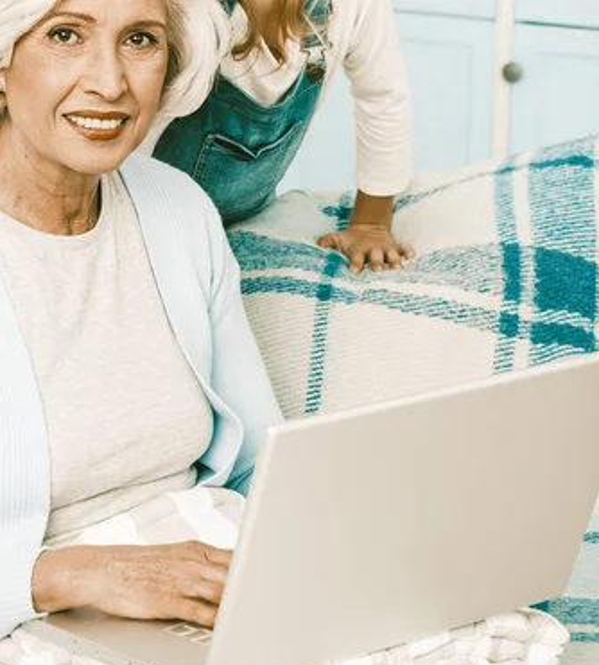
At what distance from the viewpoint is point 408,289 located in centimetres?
194

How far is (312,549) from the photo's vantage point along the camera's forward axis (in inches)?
46.8

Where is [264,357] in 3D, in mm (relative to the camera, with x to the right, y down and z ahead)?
(-40, 29, 1951)

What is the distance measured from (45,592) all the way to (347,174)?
222 cm

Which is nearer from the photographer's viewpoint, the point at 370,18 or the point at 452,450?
the point at 452,450

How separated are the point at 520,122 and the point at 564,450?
213 cm

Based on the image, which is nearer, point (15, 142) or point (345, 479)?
point (345, 479)

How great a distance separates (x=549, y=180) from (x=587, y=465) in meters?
0.75

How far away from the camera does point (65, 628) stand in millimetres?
1371

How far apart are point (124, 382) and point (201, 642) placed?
317mm

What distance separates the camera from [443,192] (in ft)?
7.19

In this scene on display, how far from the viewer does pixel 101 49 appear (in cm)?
151

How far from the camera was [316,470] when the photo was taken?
1139 millimetres

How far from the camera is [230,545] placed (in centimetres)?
157

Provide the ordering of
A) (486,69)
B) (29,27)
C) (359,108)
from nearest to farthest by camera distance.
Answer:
(29,27)
(359,108)
(486,69)

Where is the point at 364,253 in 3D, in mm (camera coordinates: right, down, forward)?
(80, -97, 2067)

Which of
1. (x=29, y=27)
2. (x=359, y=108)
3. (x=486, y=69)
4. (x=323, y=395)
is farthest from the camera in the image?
(x=486, y=69)

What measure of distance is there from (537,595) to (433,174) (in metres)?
0.96

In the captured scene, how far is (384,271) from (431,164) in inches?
58.4

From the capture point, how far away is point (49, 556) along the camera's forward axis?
1.41 meters

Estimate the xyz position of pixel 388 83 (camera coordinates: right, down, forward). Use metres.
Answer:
(0.12, -0.33, 2.24)

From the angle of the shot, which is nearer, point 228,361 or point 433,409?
point 433,409

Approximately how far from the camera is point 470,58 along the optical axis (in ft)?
11.0
